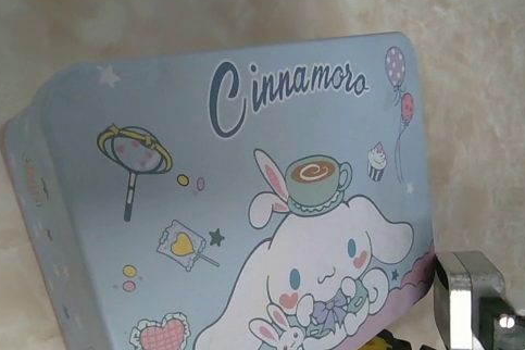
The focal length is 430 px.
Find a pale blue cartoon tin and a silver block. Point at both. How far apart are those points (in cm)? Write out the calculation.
Pale blue cartoon tin: pixel (238, 217), depth: about 14.0 cm
Silver block: pixel (473, 303), depth: about 18.9 cm
Gap in the image plane: about 11.3 cm
Depth gap = 18.9 - 14.0 = 4.9 cm
Distance = sqrt(gap in the image plane^2 + depth gap^2) = sqrt(11.3^2 + 4.9^2) = 12.3 cm
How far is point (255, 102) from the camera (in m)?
0.14
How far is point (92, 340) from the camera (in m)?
0.14
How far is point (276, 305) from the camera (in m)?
0.15
